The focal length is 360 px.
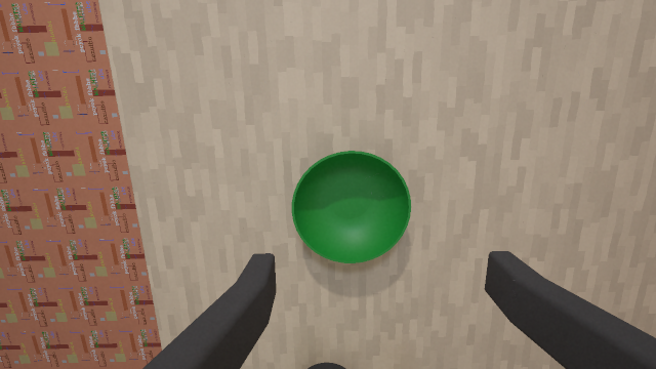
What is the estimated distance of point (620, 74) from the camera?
43.5 centimetres

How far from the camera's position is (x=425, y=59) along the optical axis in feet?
1.415

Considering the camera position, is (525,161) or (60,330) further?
(60,330)

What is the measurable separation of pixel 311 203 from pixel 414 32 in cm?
24.4

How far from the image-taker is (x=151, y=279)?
0.515 metres

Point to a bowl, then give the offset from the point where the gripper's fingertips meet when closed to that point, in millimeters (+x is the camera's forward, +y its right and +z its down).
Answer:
(351, 207), offset (330, 9, -6)

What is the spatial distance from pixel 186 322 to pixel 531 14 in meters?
0.616

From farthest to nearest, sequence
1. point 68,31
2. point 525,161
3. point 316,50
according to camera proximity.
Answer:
point 68,31, point 525,161, point 316,50

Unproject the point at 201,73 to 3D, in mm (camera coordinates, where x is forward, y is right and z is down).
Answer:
(436, -154, -136)

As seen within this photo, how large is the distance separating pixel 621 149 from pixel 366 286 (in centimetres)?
38.1

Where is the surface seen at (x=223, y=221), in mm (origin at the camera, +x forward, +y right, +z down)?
(490, -143, 51)

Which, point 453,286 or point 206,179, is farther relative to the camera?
point 453,286

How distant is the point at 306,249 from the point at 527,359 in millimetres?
385

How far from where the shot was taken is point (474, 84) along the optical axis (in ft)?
1.441

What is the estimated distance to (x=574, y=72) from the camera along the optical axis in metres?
0.435

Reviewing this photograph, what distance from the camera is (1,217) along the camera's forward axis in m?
1.492

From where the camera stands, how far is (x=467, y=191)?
0.477 m

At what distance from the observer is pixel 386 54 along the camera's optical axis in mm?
430
